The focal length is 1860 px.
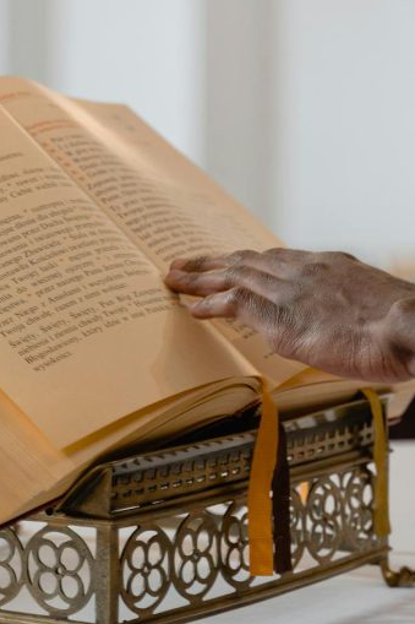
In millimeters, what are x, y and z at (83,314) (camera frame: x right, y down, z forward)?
(-88, 2, 1325)

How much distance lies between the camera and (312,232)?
7739mm

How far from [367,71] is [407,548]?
6066mm

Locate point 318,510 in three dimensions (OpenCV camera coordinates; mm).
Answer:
(88, 156, 1485)

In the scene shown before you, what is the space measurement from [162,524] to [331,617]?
6.2 inches

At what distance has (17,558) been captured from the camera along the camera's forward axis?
1.71 meters

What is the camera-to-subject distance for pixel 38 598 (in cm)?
131

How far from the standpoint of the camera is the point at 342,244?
7.79m

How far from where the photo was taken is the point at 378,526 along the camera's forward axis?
1542 mm

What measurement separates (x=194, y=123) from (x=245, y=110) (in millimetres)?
2051

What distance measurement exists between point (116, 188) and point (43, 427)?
1.16 ft

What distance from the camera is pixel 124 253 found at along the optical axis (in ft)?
4.62

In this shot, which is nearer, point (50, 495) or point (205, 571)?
point (50, 495)

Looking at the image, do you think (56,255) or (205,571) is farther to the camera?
(205,571)

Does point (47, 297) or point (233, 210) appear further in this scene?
point (233, 210)

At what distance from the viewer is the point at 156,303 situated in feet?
4.53

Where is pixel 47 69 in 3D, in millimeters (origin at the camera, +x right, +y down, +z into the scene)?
(-839, -1267, 9690)

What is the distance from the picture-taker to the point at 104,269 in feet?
4.51

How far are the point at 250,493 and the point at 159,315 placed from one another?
0.48 feet

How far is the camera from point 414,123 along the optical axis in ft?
25.4

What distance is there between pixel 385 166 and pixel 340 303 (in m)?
6.48
